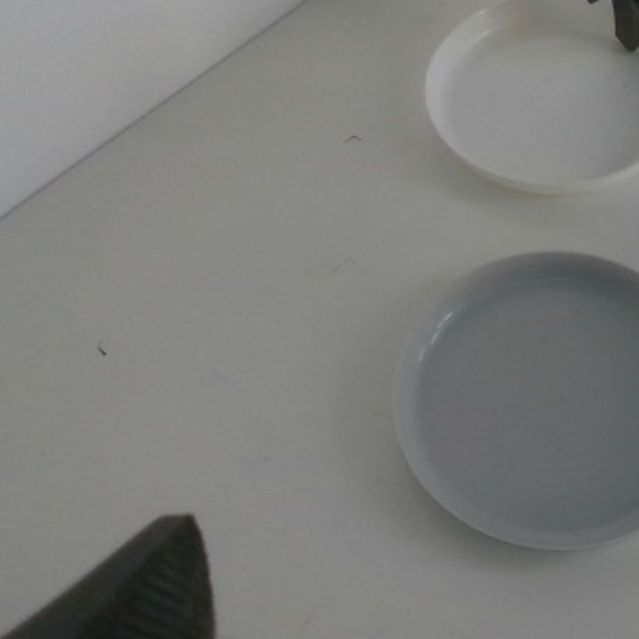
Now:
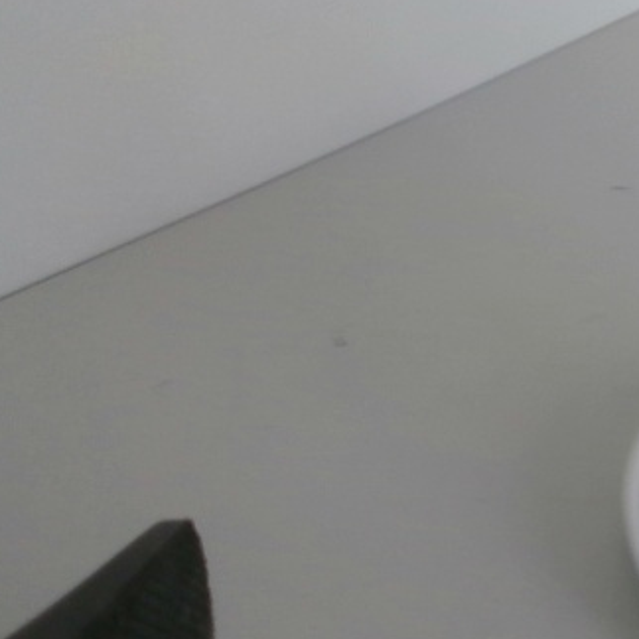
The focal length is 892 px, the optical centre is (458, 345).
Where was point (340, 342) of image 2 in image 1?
[126, 347]
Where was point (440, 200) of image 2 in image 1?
[200, 190]
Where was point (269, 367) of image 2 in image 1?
[59, 389]
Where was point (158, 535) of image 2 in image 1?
on the gripper
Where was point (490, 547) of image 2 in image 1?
[305, 499]
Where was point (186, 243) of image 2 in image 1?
out of view
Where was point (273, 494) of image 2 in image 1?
[86, 506]
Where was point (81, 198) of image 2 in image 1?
out of view
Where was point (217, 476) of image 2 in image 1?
[27, 504]
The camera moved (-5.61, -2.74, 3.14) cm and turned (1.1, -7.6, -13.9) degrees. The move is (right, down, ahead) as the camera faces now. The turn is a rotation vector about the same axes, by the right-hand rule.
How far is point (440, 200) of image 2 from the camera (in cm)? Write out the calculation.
In image 1: (200, 190)
Lens distortion: small
Without the rotation = (200, 190) rotated by (-1.1, 7.6, 13.9) degrees = (365, 170)
Shift in x = 365 - 440 = -75 px
Pixels from centre = 365 - 458 = -93 px
Depth = (focal length · move right - pixels from centre · move ahead) / shift = (892 · (-5.61) - (-93) · 3.14) / (-75) = (-5004.12 - (-292.02)) / (-75) = -4712.1 / (-75) = 62.8 cm
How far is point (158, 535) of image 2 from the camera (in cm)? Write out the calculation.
In image 1: it moves with the camera, so can't triangulate
Depth ≈ 10.8 cm
